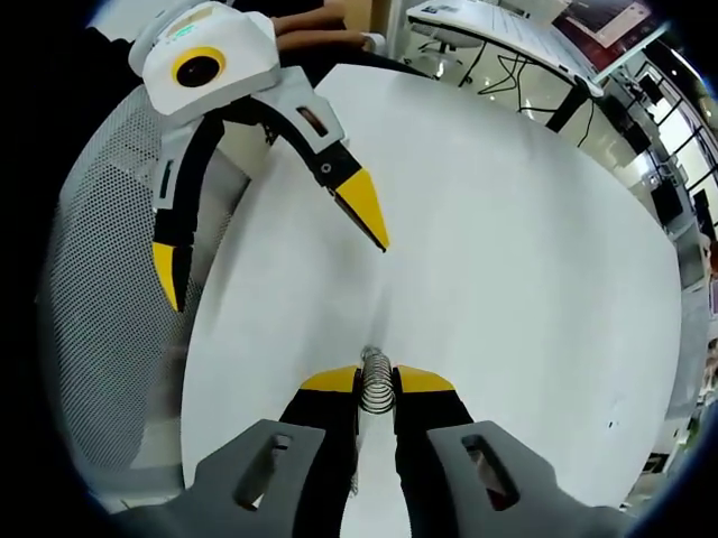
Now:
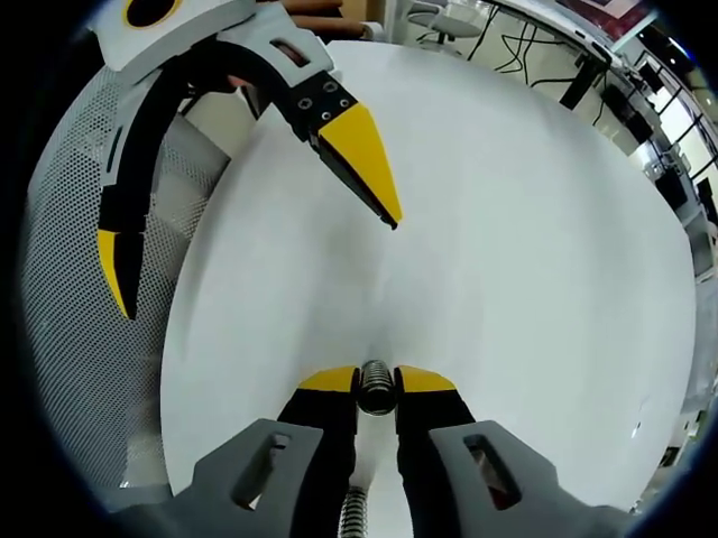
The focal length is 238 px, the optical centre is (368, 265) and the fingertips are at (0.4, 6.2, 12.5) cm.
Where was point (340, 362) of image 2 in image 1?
[341, 361]
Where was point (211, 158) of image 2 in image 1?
[233, 178]
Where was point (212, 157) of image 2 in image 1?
[234, 177]
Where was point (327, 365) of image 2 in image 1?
[328, 366]
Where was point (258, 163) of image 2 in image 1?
[275, 184]
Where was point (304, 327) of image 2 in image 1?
[314, 327]
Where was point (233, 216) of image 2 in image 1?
[255, 230]
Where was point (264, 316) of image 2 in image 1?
[281, 316]
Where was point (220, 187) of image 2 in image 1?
[242, 204]
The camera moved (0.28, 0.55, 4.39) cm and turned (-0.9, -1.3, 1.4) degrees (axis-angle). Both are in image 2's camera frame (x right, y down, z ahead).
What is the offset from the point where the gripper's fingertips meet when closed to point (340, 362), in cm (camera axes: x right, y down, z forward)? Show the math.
In image 1: (341, 361)
Lens distortion: small
Corrected for the turn = (341, 361) rotated by (0.9, 1.3, -1.4) degrees = (349, 357)
Shift in x = 349 - 340 = 9 px, too small to triangulate
Estimated depth ≈ 13.3 cm
Right of the camera ≈ -1.7 cm
Down from the camera ≈ 5.8 cm
From the fingertips = (right, down, depth) - fingertips = (-1.7, 5.8, 13.3) - (0.4, 6.2, 12.5) = (-2.1, -0.4, 0.8) cm
Between the fingers? maybe
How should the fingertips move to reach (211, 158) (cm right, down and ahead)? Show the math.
In image 1: (233, 178)
Lens distortion: too large to triangulate
Estimated depth ≈ 16.7 cm
Right of the camera ≈ -14.4 cm
Down from the camera ≈ -9.8 cm
From the fingertips = (right, down, depth) - fingertips = (-14.4, -9.8, 16.7) - (0.4, 6.2, 12.5) = (-14.8, -16.0, 4.2) cm
Between the fingers? no
